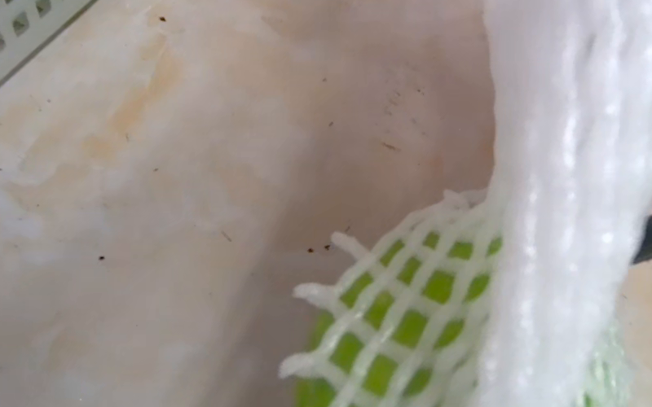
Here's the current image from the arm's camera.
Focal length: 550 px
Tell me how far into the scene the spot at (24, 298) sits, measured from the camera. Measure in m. around 0.186 m
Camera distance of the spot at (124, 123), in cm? around 22.2 cm
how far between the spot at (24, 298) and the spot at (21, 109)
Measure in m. around 0.069 m
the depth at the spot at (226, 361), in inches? around 6.8 in
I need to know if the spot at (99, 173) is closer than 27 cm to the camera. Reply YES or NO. YES
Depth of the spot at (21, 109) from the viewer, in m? around 0.225 m
